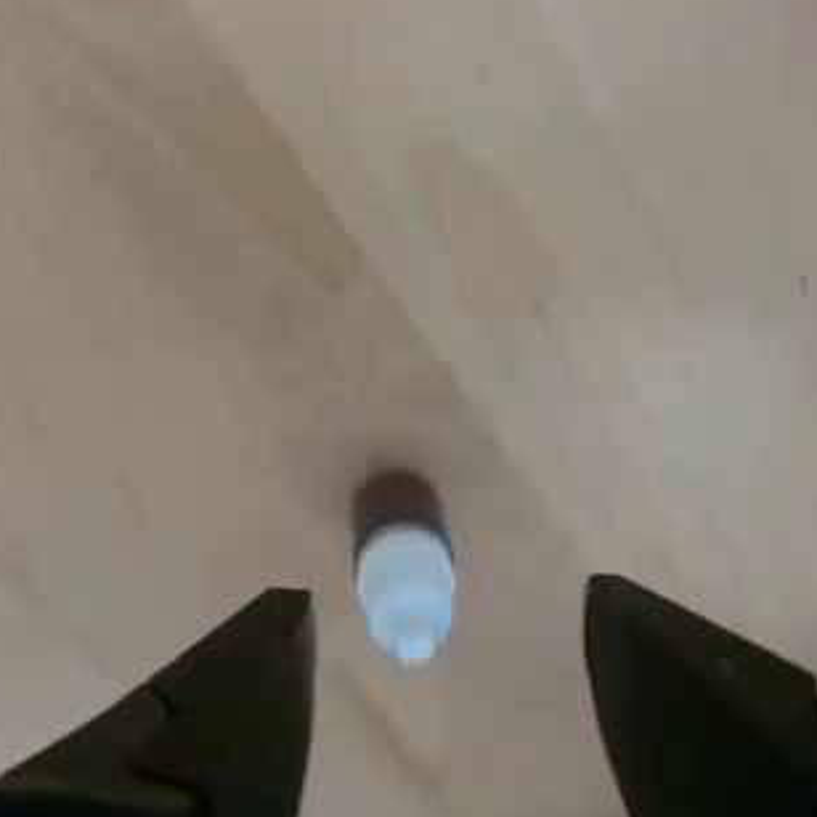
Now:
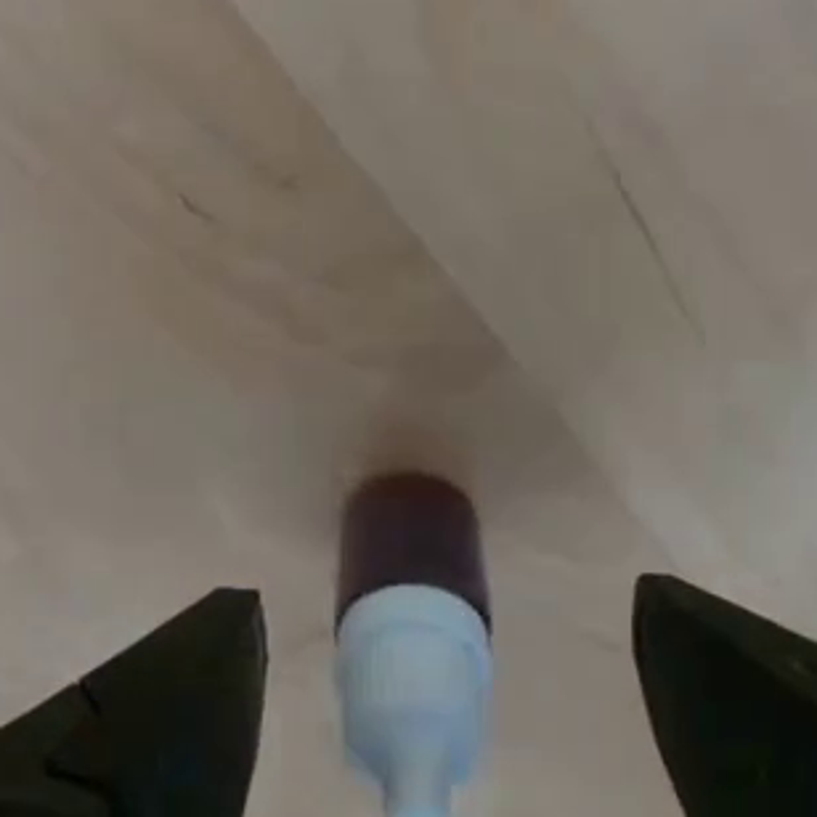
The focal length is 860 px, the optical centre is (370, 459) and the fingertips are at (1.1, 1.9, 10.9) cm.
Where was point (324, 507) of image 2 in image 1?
[341, 495]
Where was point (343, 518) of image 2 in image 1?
[353, 503]
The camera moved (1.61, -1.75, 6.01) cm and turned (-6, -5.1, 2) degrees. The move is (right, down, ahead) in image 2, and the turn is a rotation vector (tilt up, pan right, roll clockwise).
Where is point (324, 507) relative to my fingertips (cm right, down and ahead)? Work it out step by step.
In image 1: (341, 495)
Lens distortion: small
Corrected for the turn = (341, 495) rotated by (6, 5.1, -2) degrees = (417, 404)
Parallax in y = 404 − 507 = -103 px
Pixels from centre = 404 − 459 = -55 px
Depth = (focal length × move down − pixels from centre × move ahead) ÷ parallax = (860 × (-1.75) − (-55) × 6.01) ÷ (-103) = (-1505 − (-330.55)) ÷ (-103) = -1174.45 ÷ (-103) = 11.4 cm
Right of the camera = (x − centre x) × depth ÷ focal length = (324 − 370) × 11.4 ÷ 860 = -0.6 cm
Down from the camera = (y − centre y) × depth ÷ focal length = (507 − 459) × 11.4 ÷ 860 = 0.6 cm
From the fingertips = (right, down, depth) − fingertips = (-0.6, 0.6, 11.4) − (1.1, 1.9, 10.9) = (-1.7, -1.3, 0.5) cm
Between the fingers? maybe
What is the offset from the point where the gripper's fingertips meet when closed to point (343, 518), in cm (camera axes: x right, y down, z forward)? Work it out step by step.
In image 1: (353, 503)
Lens distortion: small
Corrected for the turn = (353, 503) rotated by (6, 5.1, -2) degrees = (430, 412)
Parallax in y = 412 − 518 = -106 px
Pixels from centre = 412 − 459 = -47 px
Depth = (focal length × move down − pixels from centre × move ahead) ÷ parallax = (860 × (-1.75) − (-47) × 6.01) ÷ (-106) = (-1505 − (-282.47)) ÷ (-106) = -1222.53 ÷ (-106) = 11.5 cm
Right of the camera = (x − centre x) × depth ÷ focal length = (343 − 370) × 11.5 ÷ 860 = -0.4 cm
Down from the camera = (y − centre y) × depth ÷ focal length = (518 − 459) × 11.5 ÷ 860 = 0.8 cm
From the fingertips = (right, down, depth) − fingertips = (-0.4, 0.8, 11.5) − (1.1, 1.9, 10.9) = (-1.5, -1.1, 0.6) cm
Between the fingers? maybe
